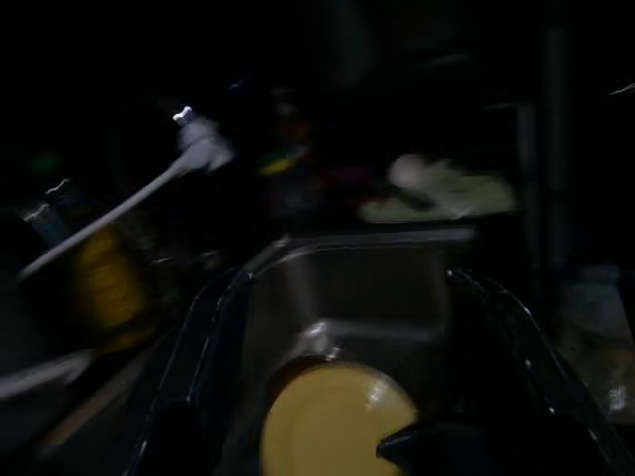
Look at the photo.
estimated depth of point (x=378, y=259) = 72.4 cm
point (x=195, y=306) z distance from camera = 8.3 cm
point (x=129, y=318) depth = 53.5 cm
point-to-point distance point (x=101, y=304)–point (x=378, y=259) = 43.8 cm
